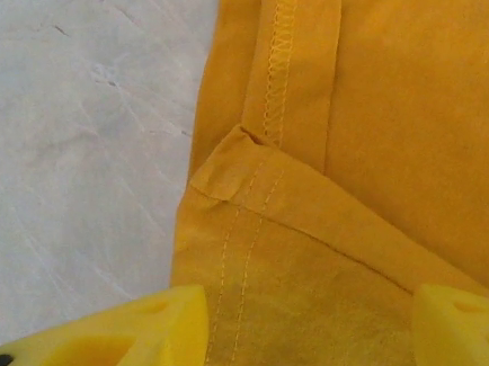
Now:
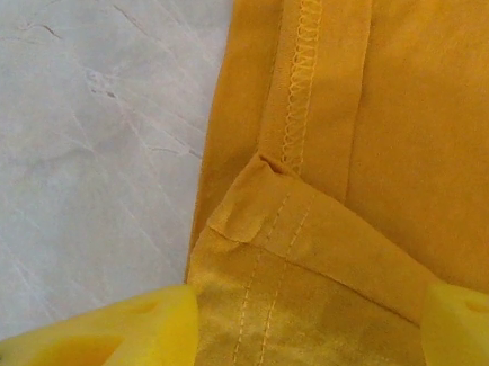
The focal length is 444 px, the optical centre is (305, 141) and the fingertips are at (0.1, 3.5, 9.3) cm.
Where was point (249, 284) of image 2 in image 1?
[227, 236]
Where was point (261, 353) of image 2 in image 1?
[241, 303]
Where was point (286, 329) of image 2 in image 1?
[262, 278]
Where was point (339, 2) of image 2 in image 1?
out of view
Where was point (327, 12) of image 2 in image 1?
[301, 1]
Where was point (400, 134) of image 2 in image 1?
[373, 110]
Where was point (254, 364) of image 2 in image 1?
[234, 314]
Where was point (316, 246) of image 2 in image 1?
[289, 204]
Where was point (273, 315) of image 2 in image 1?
[249, 265]
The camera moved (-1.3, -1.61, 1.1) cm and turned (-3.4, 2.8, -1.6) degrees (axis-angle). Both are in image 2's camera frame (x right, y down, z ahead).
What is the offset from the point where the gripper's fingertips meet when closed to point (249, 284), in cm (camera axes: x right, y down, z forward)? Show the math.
Match in image 1: (227, 236)
Lens distortion: small
Corrected for the turn = (227, 236) rotated by (3.4, -2.8, 1.6) degrees = (203, 207)
Parallax in y = 207 - 284 = -77 px
Pixels from centre = 207 - 141 = 66 px
Depth = (focal length × move down - pixels from centre × move ahead) / parallax = (444 × (-1.61) - 66 × 1.1) / (-77) = (-714.84 - 72.6) / (-77) = -787.44 / (-77) = 10.2 cm
Right of the camera = (x - centre x) × depth / focal length = (249 - 305) × 10.2 / 444 = -1.3 cm
Down from the camera = (y - centre y) × depth / focal length = (284 - 141) × 10.2 / 444 = 3.3 cm
Offset = (right, down, depth) - fingertips = (-1.3, 3.3, 10.2) - (0.1, 3.5, 9.3) = (-1.4, -0.2, 0.9) cm
Would the fingertips close on that exact spot? maybe
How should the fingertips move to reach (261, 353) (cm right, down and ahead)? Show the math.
Match in image 1: (241, 303)
Lens distortion: small
Corrected for the turn = (241, 303) rotated by (3.4, -2.8, 1.6) degrees = (216, 273)
Parallax in y = 273 - 353 = -80 px
Pixels from centre = 273 - 141 = 132 px
Depth = (focal length × move down - pixels from centre × move ahead) / parallax = (444 × (-1.61) - 132 × 1.1) / (-80) = (-714.84 - 145.2) / (-80) = -860.04 / (-80) = 10.8 cm
Right of the camera = (x - centre x) × depth / focal length = (261 - 305) × 10.8 / 444 = -1.1 cm
Down from the camera = (y - centre y) × depth / focal length = (353 - 141) × 10.8 / 444 = 5.2 cm
Offset = (right, down, depth) - fingertips = (-1.1, 5.2, 10.8) - (0.1, 3.5, 9.3) = (-1.2, 1.7, 1.5) cm
Would the fingertips close on that exact spot? no
